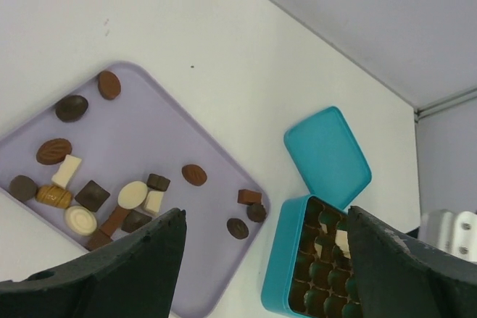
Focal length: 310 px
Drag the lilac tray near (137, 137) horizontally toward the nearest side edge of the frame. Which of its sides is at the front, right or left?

Left

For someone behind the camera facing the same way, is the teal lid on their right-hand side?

Yes

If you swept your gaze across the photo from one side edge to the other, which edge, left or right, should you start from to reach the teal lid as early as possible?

Right

